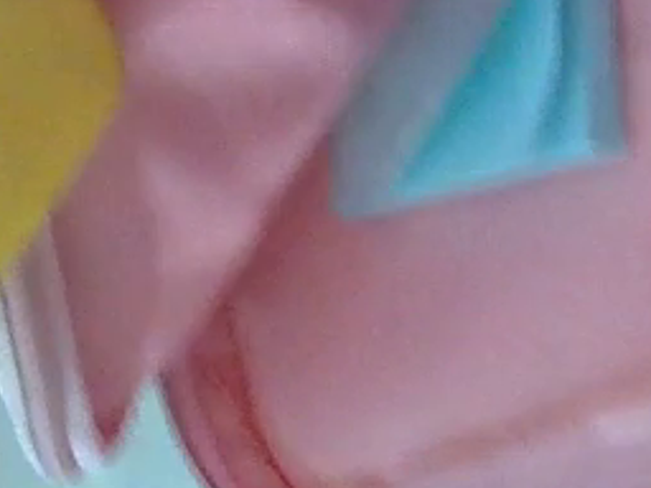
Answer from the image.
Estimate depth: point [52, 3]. 11.2 centimetres
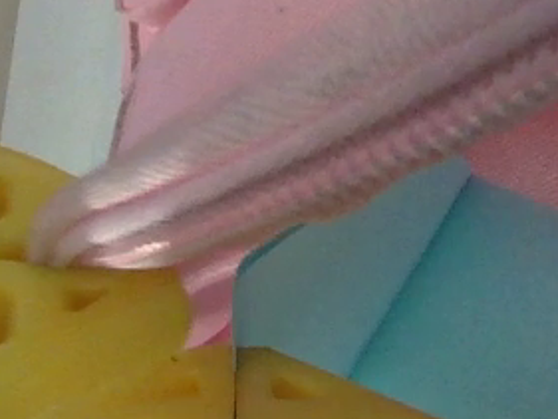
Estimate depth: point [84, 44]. 51.6 centimetres
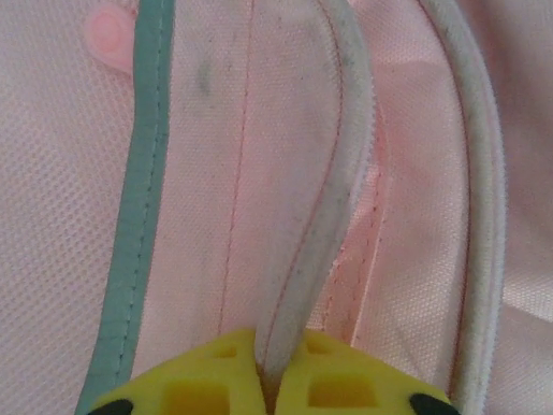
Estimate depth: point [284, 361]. 7.5 centimetres
